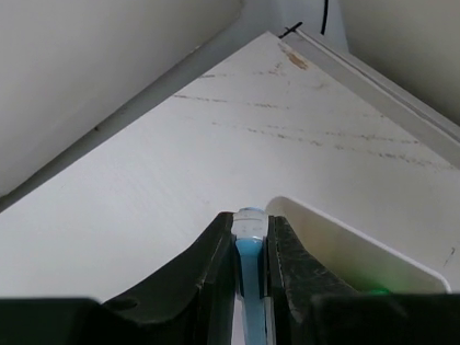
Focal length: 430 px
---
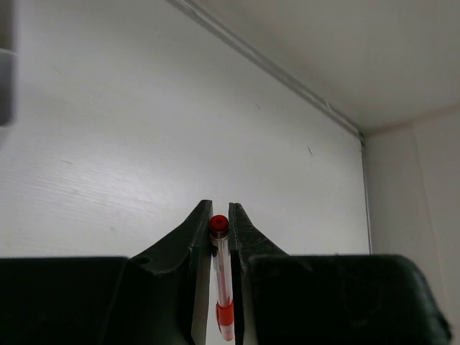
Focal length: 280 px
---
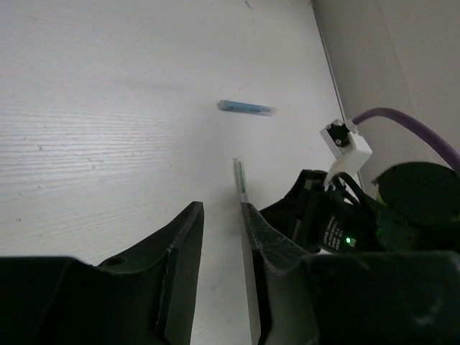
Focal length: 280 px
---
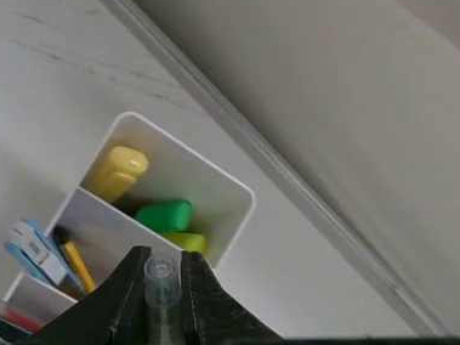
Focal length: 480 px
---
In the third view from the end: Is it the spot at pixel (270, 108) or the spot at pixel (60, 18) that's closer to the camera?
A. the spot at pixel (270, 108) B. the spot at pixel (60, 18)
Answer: B. the spot at pixel (60, 18)
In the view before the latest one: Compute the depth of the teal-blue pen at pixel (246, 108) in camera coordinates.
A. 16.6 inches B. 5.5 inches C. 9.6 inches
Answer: A. 16.6 inches
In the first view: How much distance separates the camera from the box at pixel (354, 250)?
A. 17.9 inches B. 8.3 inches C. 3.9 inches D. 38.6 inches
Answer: B. 8.3 inches
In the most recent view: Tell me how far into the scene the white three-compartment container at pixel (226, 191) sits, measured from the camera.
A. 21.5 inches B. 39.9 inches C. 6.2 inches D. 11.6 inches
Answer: D. 11.6 inches
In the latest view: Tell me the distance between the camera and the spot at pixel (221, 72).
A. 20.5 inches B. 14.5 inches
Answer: A. 20.5 inches
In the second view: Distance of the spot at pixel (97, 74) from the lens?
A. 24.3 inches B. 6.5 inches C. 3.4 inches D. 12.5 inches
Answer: D. 12.5 inches
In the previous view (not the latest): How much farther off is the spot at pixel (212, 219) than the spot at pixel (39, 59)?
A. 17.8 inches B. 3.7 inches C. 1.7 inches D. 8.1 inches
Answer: B. 3.7 inches
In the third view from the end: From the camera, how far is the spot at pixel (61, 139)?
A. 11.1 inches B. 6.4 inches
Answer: A. 11.1 inches
